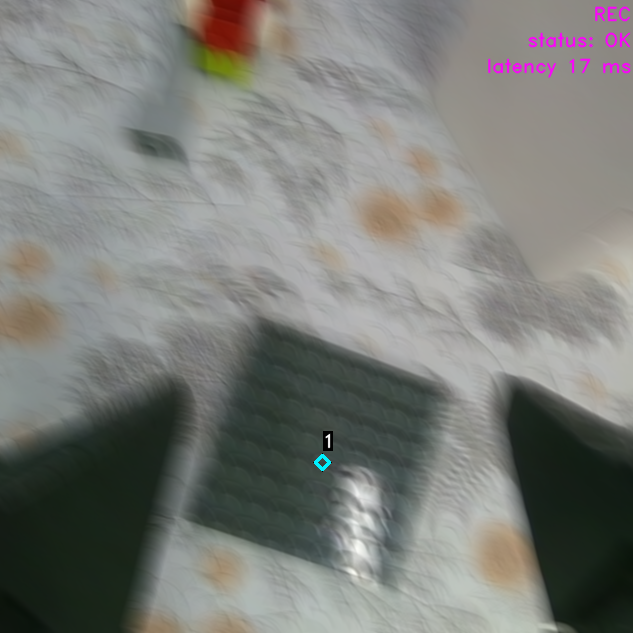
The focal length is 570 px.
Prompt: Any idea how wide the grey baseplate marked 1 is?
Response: ~12.9 cm.

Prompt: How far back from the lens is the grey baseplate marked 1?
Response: ~34.5 cm.

